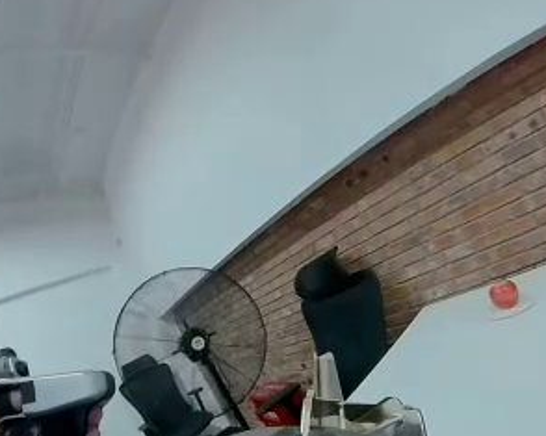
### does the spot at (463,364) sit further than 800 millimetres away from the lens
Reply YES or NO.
NO.

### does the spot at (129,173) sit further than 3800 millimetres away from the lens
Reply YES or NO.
NO.

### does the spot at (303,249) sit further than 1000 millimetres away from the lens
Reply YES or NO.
YES.

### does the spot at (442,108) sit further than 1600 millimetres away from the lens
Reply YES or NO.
NO.

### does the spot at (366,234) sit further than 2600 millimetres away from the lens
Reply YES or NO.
NO.

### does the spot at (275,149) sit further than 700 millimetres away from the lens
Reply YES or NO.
YES.

